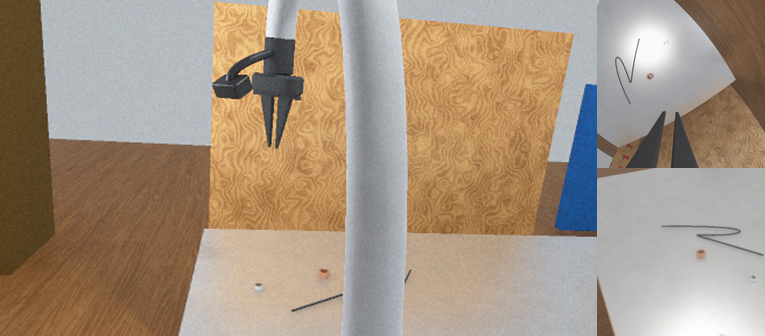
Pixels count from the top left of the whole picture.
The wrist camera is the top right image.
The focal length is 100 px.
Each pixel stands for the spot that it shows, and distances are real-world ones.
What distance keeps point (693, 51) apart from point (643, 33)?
0.17 meters

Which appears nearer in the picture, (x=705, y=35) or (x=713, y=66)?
(x=705, y=35)

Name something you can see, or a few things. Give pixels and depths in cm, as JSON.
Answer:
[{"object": "nut", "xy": [649, 77], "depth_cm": 33.8}]

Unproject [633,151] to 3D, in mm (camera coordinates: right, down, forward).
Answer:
(-746, 1065, 1225)

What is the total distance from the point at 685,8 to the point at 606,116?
1.03m

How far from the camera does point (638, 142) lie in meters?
1.42

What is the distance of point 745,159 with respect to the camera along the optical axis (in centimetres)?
30.8

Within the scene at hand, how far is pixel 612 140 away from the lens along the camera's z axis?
1.944ft

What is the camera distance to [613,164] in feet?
2.72

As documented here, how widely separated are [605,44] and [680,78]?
1.014 ft

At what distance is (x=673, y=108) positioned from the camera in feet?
1.33

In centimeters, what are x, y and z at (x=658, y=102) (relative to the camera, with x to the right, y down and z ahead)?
(-8.8, 7.4, 39.2)

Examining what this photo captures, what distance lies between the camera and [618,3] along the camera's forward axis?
0.704 ft

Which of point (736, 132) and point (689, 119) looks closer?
point (736, 132)

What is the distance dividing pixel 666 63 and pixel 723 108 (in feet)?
1.76

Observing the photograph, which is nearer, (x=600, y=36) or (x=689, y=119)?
(x=600, y=36)

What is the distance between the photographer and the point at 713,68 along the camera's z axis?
0.33 m

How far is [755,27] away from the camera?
2.542ft
